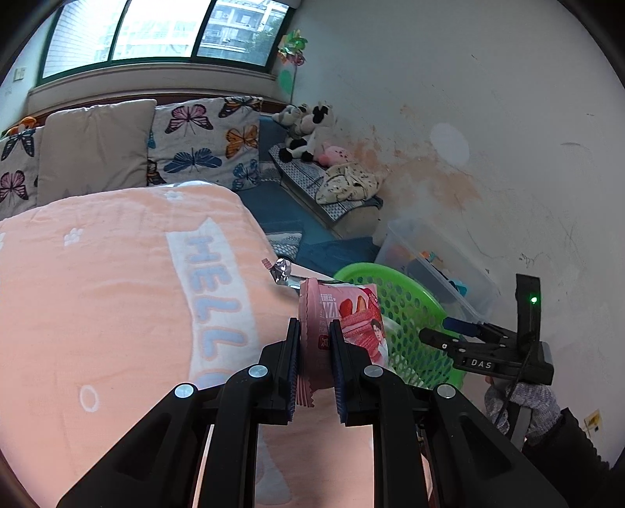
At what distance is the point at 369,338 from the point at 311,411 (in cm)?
13.1

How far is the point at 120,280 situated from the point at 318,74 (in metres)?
1.557

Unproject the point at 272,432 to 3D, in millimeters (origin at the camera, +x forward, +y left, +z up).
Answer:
(184, 37, -155)

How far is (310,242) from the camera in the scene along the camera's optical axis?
0.970 meters

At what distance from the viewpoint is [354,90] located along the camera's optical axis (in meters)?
1.019

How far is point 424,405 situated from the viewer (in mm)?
63

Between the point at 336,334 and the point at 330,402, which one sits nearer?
the point at 336,334

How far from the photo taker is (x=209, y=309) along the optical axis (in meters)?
0.264

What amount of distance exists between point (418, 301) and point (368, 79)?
1148mm

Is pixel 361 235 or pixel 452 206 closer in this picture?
pixel 452 206

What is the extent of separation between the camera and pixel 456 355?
19.4cm

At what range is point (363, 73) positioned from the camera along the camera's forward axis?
0.943m

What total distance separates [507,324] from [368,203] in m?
0.791

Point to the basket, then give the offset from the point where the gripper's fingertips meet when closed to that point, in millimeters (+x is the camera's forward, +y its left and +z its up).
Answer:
(406,313), offset (322, -192, -60)

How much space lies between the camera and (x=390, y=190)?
3.405ft

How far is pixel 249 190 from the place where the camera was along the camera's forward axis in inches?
45.51

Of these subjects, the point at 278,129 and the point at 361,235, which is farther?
the point at 278,129

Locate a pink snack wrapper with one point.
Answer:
[344, 321]

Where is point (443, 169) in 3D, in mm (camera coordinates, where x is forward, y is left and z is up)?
(807, -533, 387)
